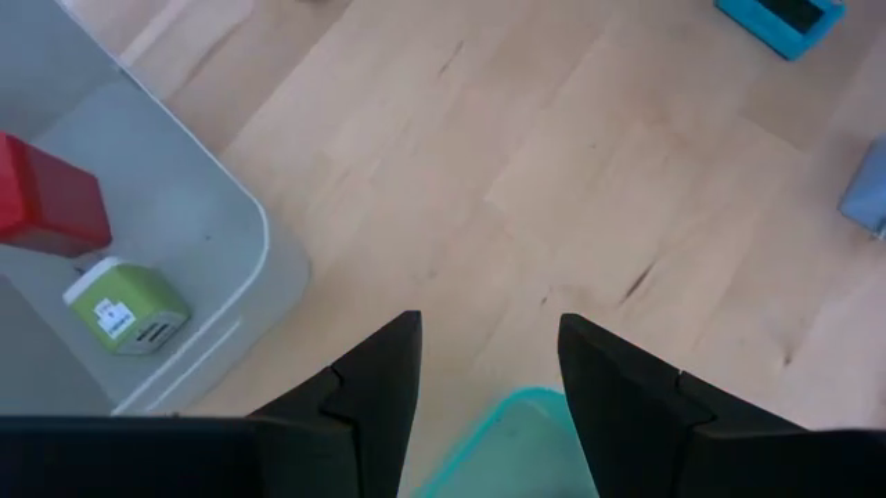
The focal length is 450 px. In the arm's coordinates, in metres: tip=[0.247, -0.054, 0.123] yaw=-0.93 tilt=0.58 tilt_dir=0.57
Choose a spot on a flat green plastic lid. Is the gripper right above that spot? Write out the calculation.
Flat green plastic lid: pixel (515, 446)
Going straight down, the gripper lands at: (455, 346)
Error right in the image ≈ 0.031 m
Error up in the image ≈ -0.051 m
Image right, in the arm's axes = (cos(yaw), sin(yaw)) = (cos(-0.93), sin(-0.93)) = (0.598, -0.802)
Image up, in the arm's axes = (-sin(yaw), cos(yaw)) = (0.802, 0.598)
Move = error right · image right + error up · image up = 0.031 · (0.598, -0.802) + (-0.051) · (0.802, 0.598) = (-0.022, -0.055) m
New position = tip + move = (0.247, -0.054) + (-0.022, -0.055) = (0.225, -0.109) m
Distance to move = √((-0.022)² + (-0.055)²) = 0.059 m
Lined up (within 0.02 m)? 0.059 ≥ 0.02, so no
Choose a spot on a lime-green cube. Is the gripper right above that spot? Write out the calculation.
Lime-green cube: pixel (126, 307)
Going straight down, the gripper lands at: (455, 346)
Error right in the image ≈ -0.156 m
Error up in the image ≈ 0.017 m
Image right, in the arm's axes = (cos(yaw), sin(yaw)) = (cos(-0.93), sin(-0.93)) = (0.598, -0.802)
Image up, in the arm's axes = (-sin(yaw), cos(yaw)) = (0.802, 0.598)
Move = error right · image right + error up · image up = -0.156 · (0.598, -0.802) + 0.017 · (0.802, 0.598) = (-0.080, 0.135) m
New position = tip + move = (0.247, -0.054) + (-0.080, 0.135) = (0.167, 0.081) m
Distance to move = √((-0.080)² + 0.135²) = 0.157 m
Lined up (within 0.02 m)? 0.157 ≥ 0.02, so no
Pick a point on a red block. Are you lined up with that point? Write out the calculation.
Red block: pixel (49, 212)
Going straight down, the gripper lands at: (455, 346)
Error right in the image ≈ -0.192 m
Error up in the image ≈ 0.059 m
Image right, in the arm's axes = (cos(yaw), sin(yaw)) = (cos(-0.93), sin(-0.93)) = (0.598, -0.802)
Image up, in the arm's axes = (-sin(yaw), cos(yaw)) = (0.802, 0.598)
Move = error right · image right + error up · image up = -0.192 · (0.598, -0.802) + 0.059 · (0.802, 0.598) = (-0.067, 0.189) m
New position = tip + move = (0.247, -0.054) + (-0.067, 0.189) = (0.180, 0.135) m
Distance to move = √((-0.067)² + 0.189²) = 0.201 m
Lined up (within 0.02 m)? 0.201 ≥ 0.02, so no
